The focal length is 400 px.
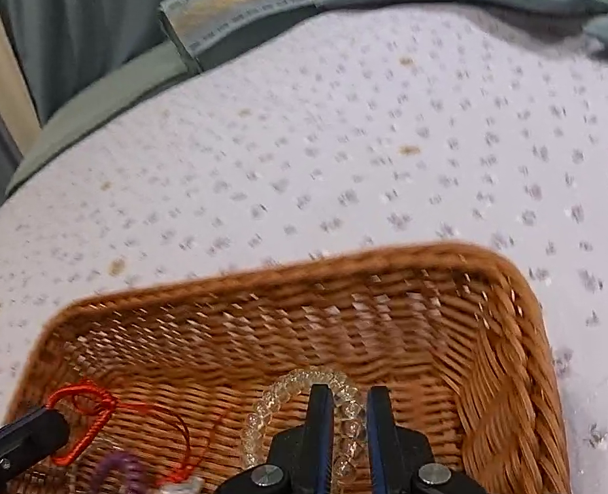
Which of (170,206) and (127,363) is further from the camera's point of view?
(170,206)

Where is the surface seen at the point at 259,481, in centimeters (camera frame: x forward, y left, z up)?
(7.2, 1.0, -4.7)

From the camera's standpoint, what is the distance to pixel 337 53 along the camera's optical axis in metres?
0.587

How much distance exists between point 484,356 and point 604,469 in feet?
0.262

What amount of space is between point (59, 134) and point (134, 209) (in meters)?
1.050

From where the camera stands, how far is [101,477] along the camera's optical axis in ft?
0.561

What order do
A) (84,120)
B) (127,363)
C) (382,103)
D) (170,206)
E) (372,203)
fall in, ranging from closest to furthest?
(127,363) → (372,203) → (170,206) → (382,103) → (84,120)

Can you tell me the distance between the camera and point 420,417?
0.160 metres

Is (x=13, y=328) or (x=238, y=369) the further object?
(x=13, y=328)

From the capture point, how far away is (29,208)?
0.620m

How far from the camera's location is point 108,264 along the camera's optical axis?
369 mm

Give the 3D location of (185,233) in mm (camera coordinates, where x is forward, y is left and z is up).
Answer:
(353, 107, 13)

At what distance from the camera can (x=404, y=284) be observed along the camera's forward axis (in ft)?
0.541

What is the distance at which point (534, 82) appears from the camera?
1.198ft

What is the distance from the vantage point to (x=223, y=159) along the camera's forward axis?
438mm

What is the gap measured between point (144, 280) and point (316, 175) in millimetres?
174

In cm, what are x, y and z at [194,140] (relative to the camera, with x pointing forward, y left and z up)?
(51.7, 14.9, 14.5)

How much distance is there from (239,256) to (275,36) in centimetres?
78.3

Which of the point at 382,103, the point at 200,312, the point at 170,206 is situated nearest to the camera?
the point at 200,312

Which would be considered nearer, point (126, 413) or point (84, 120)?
point (126, 413)

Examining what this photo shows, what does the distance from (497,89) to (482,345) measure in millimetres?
346

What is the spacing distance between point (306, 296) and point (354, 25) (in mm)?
665

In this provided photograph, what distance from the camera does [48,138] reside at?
122.8cm
